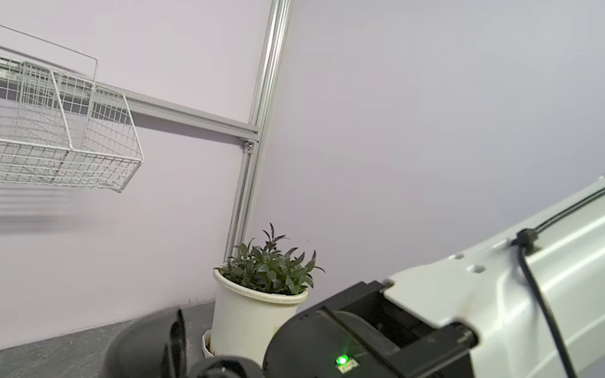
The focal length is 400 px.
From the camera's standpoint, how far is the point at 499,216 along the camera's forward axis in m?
0.76

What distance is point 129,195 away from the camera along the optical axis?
2.339 ft

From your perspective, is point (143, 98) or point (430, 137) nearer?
point (143, 98)

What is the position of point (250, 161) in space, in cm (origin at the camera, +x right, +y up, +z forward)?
(-12.9, 6.0, 97.5)

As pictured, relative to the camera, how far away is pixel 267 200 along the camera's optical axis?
97.6 centimetres

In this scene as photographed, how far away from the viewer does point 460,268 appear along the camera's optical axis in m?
0.20

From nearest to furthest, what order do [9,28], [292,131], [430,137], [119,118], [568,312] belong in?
[568,312] < [9,28] < [119,118] < [430,137] < [292,131]

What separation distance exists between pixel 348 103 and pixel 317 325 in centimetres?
75.3

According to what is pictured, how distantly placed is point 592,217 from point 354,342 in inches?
4.90

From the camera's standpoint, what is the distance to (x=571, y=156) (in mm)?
725

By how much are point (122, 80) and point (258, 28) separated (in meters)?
0.38

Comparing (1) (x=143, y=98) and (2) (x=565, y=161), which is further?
(2) (x=565, y=161)

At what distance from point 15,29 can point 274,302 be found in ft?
1.67

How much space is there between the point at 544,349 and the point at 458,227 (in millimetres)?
631

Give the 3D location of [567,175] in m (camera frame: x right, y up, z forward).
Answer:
(0.395, 0.013, 0.727)

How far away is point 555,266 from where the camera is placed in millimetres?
189

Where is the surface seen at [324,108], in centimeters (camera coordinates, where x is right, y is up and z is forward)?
(3.7, 16.0, 92.1)

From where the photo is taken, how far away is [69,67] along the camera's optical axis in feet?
1.82

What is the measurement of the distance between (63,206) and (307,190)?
51.6 centimetres

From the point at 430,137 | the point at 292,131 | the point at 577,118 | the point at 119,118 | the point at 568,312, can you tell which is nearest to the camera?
the point at 568,312

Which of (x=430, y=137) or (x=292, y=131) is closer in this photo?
(x=430, y=137)

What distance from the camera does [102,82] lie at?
60.7cm

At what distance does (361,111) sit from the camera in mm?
884
